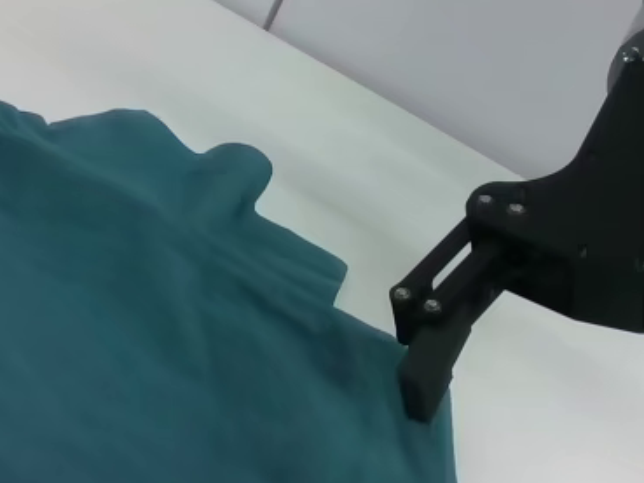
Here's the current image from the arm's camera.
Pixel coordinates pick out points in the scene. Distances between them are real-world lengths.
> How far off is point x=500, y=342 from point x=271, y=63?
30 cm
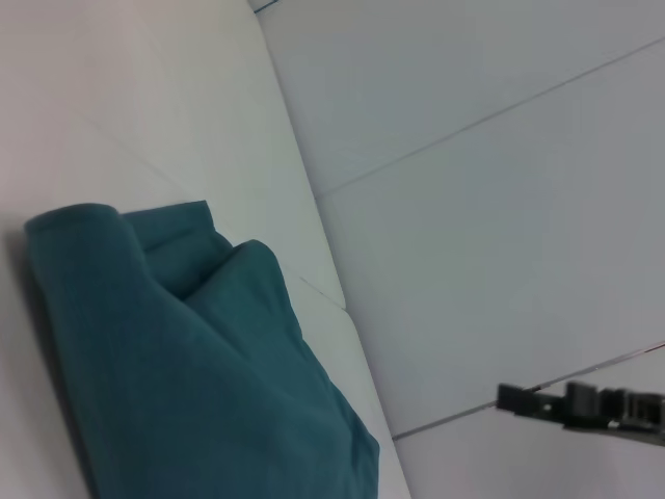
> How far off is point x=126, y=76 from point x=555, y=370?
60 cm
